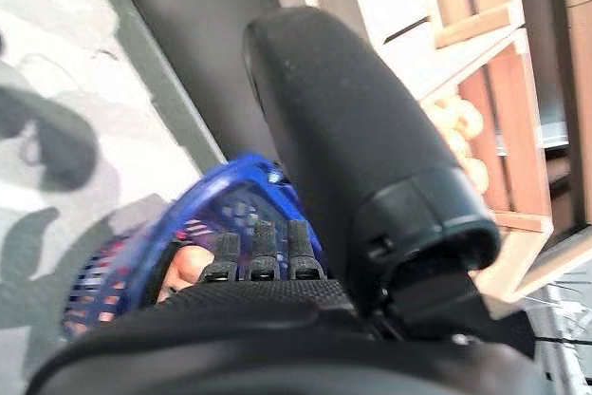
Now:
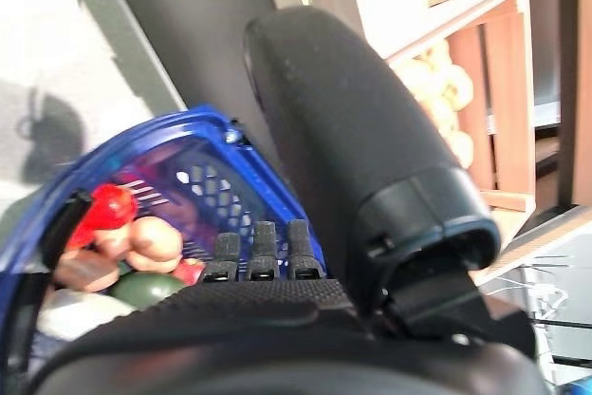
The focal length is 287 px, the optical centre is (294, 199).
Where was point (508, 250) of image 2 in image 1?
[531, 270]
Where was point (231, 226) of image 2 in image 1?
hidden
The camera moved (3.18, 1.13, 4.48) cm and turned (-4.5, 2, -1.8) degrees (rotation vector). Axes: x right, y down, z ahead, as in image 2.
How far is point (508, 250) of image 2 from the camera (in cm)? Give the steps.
Same point in image 1: (531, 270)
Lens distortion: small
With the camera's turn undone = (531, 270) rotated by (4.5, -2, 1.8) degrees = (509, 252)
Parallax in y = 252 - 250 = 2 px, too small to triangulate
Depth by eye ~ 58.5 cm
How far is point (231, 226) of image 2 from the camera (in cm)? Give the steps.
Same point in image 1: hidden, so can't triangulate
Depth by eye ~ 45.2 cm
